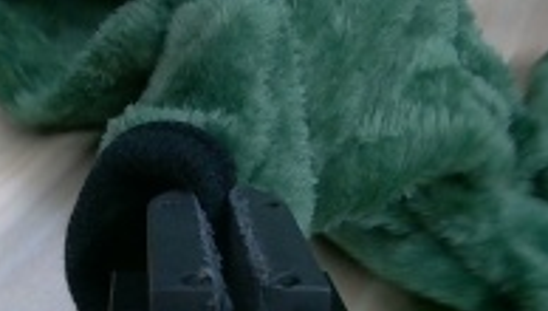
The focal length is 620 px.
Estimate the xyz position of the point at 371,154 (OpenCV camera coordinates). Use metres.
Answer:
(0.026, 0.000, 0.179)

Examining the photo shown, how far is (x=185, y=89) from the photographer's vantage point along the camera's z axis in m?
0.13

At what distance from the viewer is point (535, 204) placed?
20.4 centimetres

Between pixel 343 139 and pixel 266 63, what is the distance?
0.05 m

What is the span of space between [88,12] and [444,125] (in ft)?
0.40

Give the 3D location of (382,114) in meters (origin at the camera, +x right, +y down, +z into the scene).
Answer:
(0.029, -0.011, 0.180)

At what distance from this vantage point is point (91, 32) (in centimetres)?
21.0

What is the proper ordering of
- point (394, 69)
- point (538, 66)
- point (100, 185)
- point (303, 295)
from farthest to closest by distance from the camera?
point (538, 66)
point (394, 69)
point (100, 185)
point (303, 295)

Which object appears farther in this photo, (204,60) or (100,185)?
(204,60)

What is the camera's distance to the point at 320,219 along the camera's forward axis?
0.18 m

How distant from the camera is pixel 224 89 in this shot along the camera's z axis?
0.13 metres

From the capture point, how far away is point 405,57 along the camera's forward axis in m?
0.18

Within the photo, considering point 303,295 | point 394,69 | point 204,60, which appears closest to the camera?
point 303,295

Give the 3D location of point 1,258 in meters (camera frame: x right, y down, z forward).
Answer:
(-0.081, 0.031, 0.171)

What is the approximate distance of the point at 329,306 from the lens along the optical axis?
7.8cm

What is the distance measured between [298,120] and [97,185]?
0.184 ft

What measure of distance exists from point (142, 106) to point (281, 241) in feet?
0.21

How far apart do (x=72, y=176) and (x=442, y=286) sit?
121 millimetres

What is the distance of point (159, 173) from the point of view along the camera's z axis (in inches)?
4.09

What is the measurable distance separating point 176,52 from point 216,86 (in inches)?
0.66

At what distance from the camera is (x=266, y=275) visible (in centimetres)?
7.8

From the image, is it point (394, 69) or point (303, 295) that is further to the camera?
point (394, 69)

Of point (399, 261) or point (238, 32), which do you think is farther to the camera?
point (399, 261)
